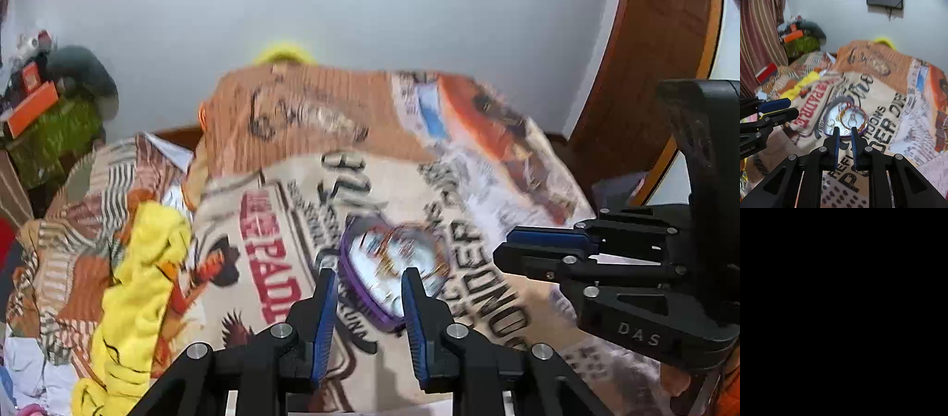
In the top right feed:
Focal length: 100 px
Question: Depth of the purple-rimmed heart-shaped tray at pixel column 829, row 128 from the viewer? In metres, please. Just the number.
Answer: 0.214

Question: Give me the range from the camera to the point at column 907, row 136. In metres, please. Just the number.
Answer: 0.202

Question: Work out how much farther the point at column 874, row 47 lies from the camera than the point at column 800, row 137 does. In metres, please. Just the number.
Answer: 0.304

